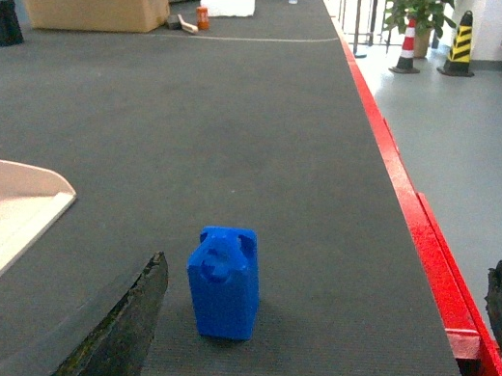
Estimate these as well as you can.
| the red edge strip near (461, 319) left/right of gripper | right |
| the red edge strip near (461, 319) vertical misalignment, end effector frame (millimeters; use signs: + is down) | 217 |
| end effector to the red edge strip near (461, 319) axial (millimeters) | 151 |
